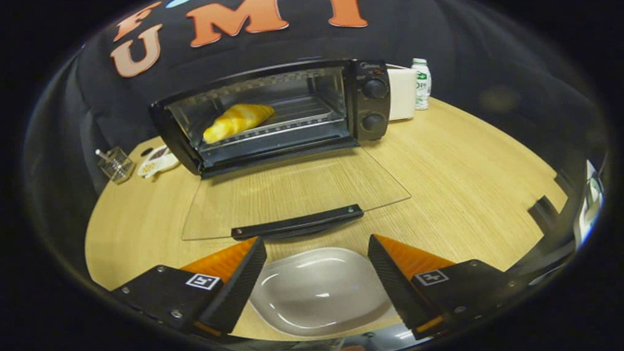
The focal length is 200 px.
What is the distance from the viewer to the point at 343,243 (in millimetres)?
239

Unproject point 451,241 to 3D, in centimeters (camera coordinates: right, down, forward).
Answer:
(18.2, 10.0, 20.4)

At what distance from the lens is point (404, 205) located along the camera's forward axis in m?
0.26

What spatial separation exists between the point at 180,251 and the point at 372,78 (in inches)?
16.90

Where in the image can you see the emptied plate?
[319, 292]

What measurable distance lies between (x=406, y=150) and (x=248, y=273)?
0.35m

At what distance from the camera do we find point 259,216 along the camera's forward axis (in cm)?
28.8

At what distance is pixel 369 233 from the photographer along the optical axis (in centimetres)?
24.2

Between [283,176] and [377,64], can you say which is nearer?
[377,64]

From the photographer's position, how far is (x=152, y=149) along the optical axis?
58.0cm

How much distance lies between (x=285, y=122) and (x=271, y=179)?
0.12 m

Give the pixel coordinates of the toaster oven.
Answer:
(285, 114)

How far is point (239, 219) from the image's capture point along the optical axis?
290 mm

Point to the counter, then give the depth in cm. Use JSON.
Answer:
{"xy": [469, 182], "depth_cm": 26.4}

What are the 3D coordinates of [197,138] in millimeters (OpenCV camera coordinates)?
(-213, -79, 325)

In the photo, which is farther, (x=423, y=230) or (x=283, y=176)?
(x=283, y=176)

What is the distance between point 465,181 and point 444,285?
0.958 ft

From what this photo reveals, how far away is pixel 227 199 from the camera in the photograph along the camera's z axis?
326 mm

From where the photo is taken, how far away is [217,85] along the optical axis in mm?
241
